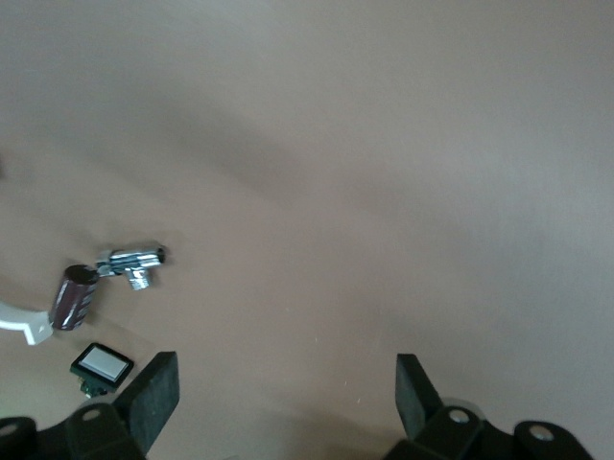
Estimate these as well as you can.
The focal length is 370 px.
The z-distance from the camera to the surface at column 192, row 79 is 0.295 meters.
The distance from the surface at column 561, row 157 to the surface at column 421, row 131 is 0.112 meters.
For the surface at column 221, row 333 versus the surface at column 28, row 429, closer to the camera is the surface at column 28, row 429.
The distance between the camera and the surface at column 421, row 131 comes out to 0.293 meters.
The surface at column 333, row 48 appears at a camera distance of 0.279 meters.
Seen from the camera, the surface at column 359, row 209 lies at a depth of 0.318 meters.
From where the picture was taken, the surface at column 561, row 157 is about 0.290 meters away.
